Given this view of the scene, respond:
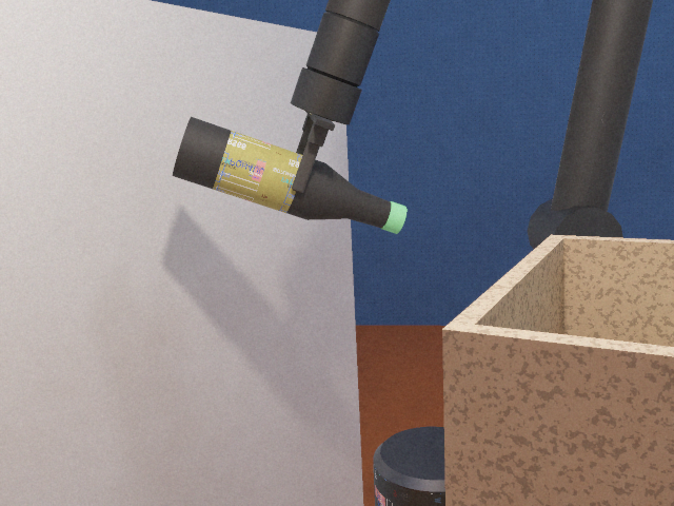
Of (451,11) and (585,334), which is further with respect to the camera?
(451,11)

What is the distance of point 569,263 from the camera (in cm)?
42.2

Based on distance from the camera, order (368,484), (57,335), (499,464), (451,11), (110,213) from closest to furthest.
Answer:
(499,464) < (57,335) < (110,213) < (368,484) < (451,11)

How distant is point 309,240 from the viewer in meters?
1.14

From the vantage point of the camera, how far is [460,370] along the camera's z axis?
26.3 cm

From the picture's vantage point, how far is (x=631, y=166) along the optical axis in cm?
270.9

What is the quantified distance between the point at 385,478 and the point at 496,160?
101.04 inches

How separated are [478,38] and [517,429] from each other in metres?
2.65

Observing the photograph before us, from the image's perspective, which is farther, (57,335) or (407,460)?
(57,335)

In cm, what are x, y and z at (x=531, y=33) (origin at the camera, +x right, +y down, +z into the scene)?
(76.7, -86.7, 266.0)

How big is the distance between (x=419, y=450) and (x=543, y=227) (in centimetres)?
38.3

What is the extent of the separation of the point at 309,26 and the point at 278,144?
192.2 cm

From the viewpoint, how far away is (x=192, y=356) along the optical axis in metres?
0.84

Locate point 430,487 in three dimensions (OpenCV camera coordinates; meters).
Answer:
(0.046, 0.117, 0.336)

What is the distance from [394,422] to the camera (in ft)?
6.85

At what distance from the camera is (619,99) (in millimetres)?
643

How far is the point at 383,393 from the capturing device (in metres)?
2.30
